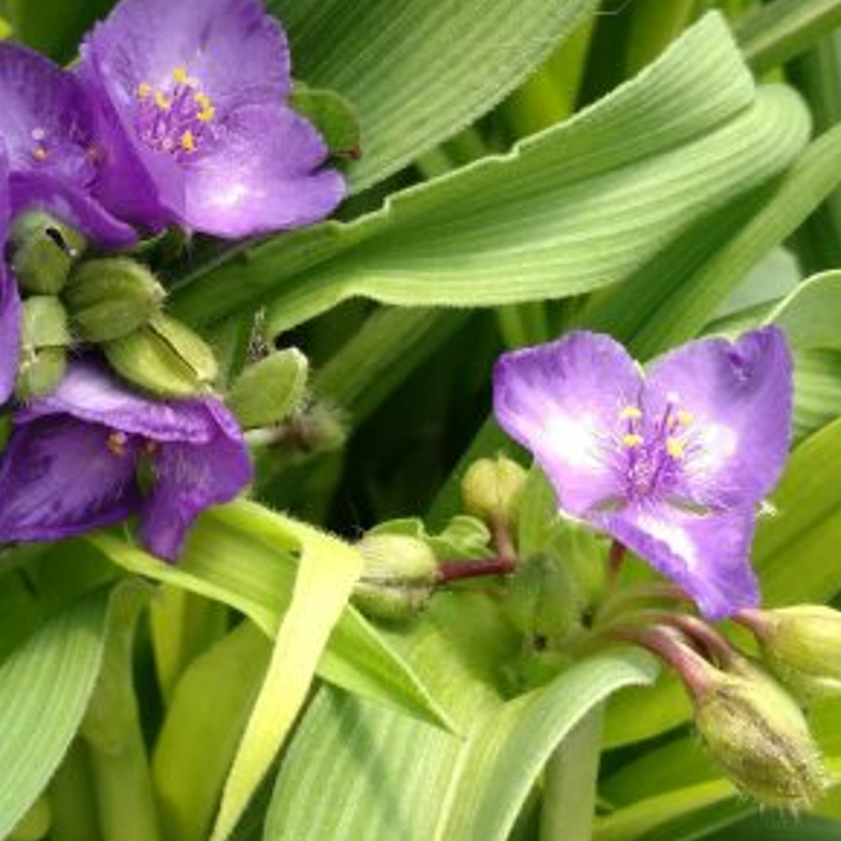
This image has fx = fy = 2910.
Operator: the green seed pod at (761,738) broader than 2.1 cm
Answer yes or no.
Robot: No
